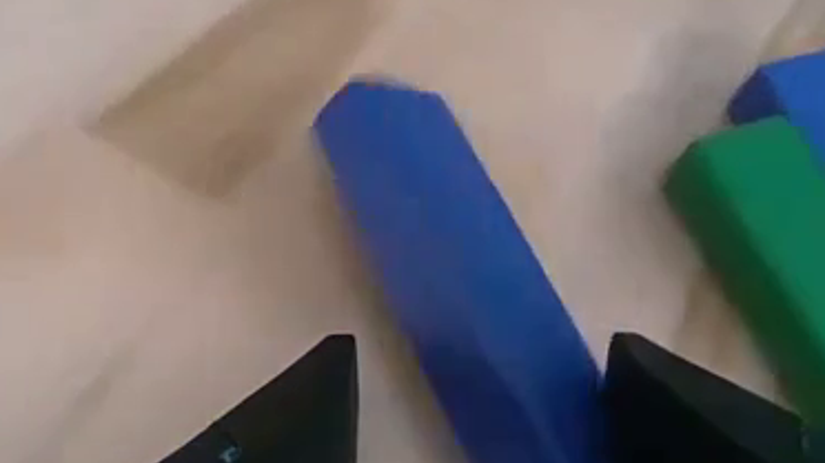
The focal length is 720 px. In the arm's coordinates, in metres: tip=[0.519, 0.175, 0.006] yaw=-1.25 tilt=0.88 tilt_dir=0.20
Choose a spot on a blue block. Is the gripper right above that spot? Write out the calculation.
Blue block: pixel (464, 342)
Going straight down, the gripper lands at: (502, 364)
Offset right in the image ≈ -0.007 m
Offset up in the image ≈ 0.000 m
Image right, in the arm's axes = (cos(yaw), sin(yaw)) = (cos(-1.25), sin(-1.25)) = (0.315, -0.949)
Image up, in the arm's axes = (-sin(yaw), cos(yaw)) = (0.949, 0.315)
Move = offset right · image right + offset up · image up = -0.007 · (0.315, -0.949) + 0.000 · (0.949, 0.315) = (-0.002, 0.007) m
Goal = tip + move = (0.519, 0.175) + (-0.002, 0.007) = (0.517, 0.182) m
Length of the move = √((-0.002)² + 0.007²) = 0.007 m
Lined up (within 0.02 m)? 0.007 < 0.02, so yes
